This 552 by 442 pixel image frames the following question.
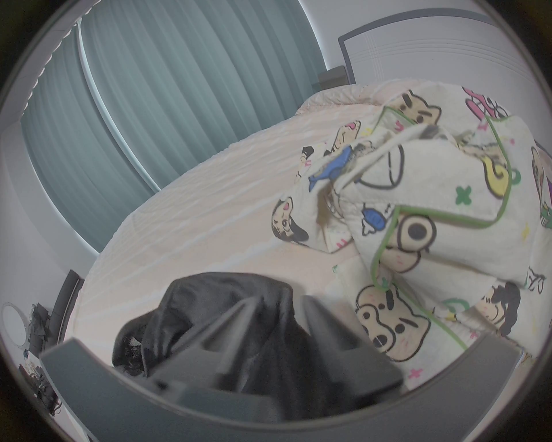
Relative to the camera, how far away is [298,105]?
42.29 inches

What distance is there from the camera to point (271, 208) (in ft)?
0.66

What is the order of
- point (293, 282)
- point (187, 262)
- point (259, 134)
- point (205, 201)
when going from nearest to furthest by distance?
point (293, 282) < point (187, 262) < point (205, 201) < point (259, 134)

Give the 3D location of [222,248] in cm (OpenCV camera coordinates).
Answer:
(-6.7, 3.5, 18.1)

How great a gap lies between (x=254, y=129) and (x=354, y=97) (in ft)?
2.82

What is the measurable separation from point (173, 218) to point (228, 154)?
1.376 feet

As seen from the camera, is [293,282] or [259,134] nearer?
[293,282]

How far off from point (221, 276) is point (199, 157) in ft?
4.16

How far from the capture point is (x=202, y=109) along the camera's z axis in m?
0.89

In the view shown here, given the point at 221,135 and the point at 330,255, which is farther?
the point at 221,135

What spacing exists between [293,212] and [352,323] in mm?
90

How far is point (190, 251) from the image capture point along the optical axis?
8.07 inches

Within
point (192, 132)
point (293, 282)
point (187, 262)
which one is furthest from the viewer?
point (192, 132)

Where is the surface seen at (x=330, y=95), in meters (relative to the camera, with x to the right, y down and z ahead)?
(0.264, -0.606, 0.562)

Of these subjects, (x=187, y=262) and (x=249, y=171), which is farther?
(x=249, y=171)

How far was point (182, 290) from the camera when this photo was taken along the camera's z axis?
0.12 meters

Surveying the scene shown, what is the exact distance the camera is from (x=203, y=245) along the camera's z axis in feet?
0.66

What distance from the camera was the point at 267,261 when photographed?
0.468ft

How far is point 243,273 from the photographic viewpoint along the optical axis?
0.12m

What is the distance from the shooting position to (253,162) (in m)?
0.39

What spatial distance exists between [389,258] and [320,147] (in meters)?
0.18

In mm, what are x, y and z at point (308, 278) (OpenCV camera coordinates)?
(26, 46, 115)

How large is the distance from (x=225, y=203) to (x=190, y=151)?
1.12 meters
